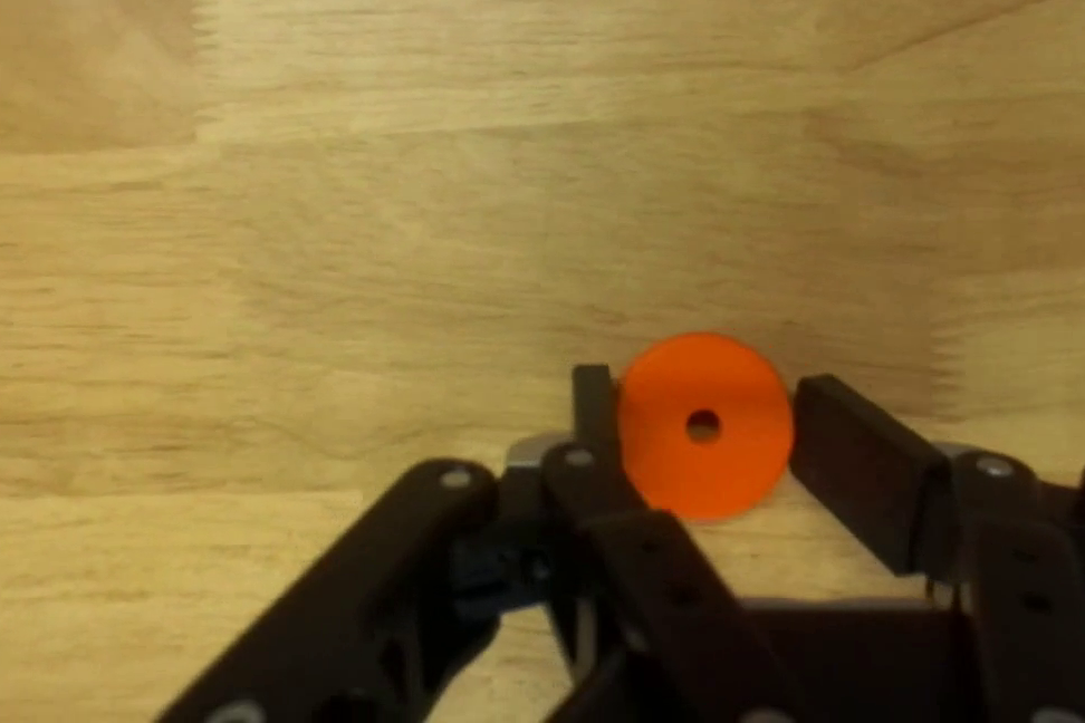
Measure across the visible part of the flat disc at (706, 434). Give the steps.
Physical span ≈ 3.5 cm
Edge pixels: (706, 333), (706, 520)
Apparent span = 520 - 333 = 187 px
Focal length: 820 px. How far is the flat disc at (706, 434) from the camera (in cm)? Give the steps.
Distance = focal length × physical span / apparent span = 820 × 3.5 / 187 = 15.3 cm
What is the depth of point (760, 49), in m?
0.169
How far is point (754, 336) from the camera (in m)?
0.169
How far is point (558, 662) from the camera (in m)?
0.172
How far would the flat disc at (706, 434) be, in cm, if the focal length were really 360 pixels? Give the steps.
Distance = focal length × physical span / apparent span = 360 × 3.5 / 187 = 6.7 cm
